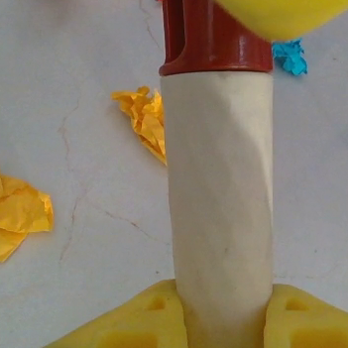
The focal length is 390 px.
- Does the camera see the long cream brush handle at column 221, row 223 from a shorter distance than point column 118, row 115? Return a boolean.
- true
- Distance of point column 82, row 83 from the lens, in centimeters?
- 27.5 cm
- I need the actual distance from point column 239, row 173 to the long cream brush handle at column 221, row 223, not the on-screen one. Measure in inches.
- 0.4 in
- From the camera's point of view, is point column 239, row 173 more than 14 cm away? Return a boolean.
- false
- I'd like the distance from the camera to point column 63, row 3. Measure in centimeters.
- 30.7 cm
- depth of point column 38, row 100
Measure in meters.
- 0.259 m
